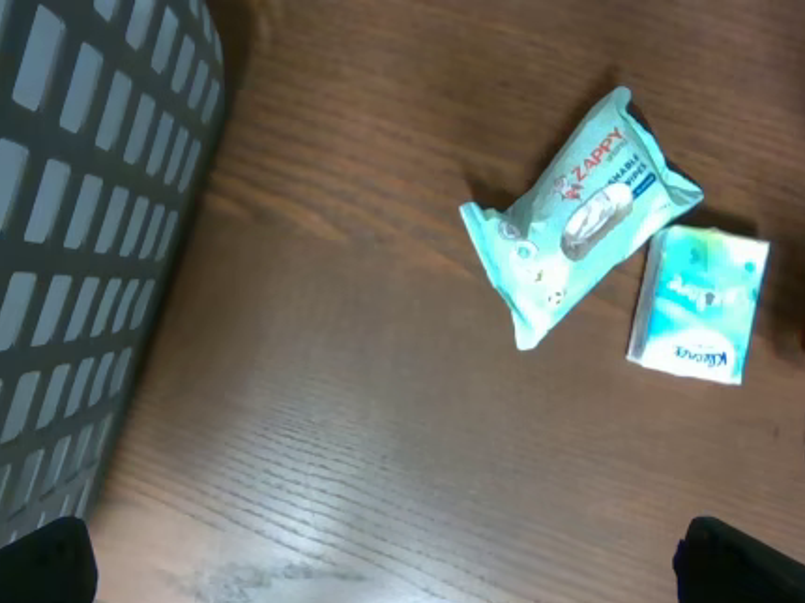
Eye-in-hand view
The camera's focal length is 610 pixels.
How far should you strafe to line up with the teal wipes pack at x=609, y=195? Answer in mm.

right by 112 mm

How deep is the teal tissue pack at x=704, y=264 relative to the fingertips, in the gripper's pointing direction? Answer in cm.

approx. 21.8 cm

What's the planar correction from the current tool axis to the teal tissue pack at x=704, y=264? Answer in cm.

right by 16.3 cm, down by 2.8 cm

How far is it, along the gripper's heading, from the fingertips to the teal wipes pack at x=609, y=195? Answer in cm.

approx. 22.7 cm

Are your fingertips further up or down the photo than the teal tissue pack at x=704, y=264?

down

